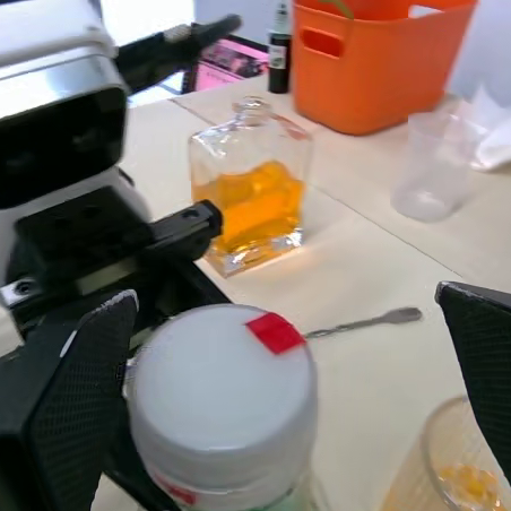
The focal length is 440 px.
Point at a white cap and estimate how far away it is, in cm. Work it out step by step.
Pixel: (224, 407)
Endpoints: (130, 408), (315, 408)
Apparent size = 315 − 130 = 185 px
Actual size ≈ 3.3 cm
Depth = focal length × actual size / apparent size = 440 × 3.3 / 185 = 7.8 cm
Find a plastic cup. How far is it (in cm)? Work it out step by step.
Pixel: (432, 189)
Endpoints: (405, 160), (467, 174)
Apparent size = √((467 − 405)² + (174 − 160)²) = 64 px
Actual size ≈ 6.5 cm
Depth = focal length × actual size / apparent size = 440 × 6.5 / 64 = 44.7 cm
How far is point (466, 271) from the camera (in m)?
0.41
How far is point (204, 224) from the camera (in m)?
0.16
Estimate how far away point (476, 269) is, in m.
0.41
